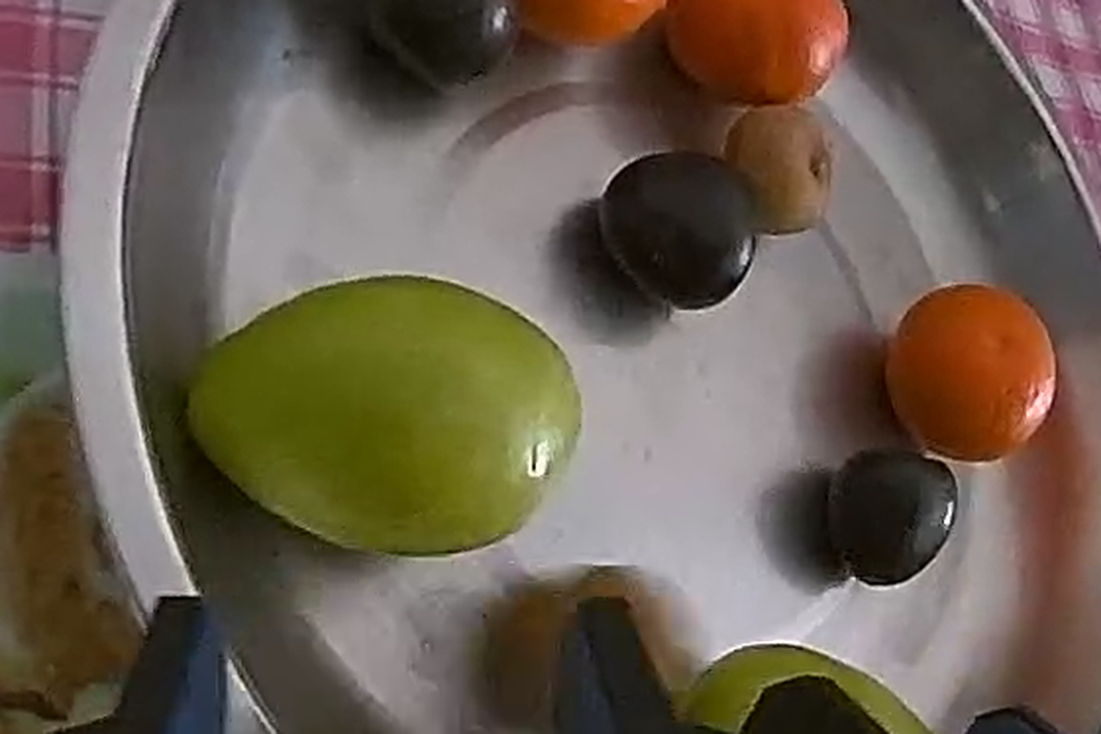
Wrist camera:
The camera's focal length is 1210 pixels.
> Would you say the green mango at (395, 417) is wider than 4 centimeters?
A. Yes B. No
A
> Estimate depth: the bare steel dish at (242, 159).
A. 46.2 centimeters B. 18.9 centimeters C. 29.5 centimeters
B
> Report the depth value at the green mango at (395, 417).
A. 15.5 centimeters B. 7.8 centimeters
A
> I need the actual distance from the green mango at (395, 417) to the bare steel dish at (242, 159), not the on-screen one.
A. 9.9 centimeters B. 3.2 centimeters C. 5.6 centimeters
C
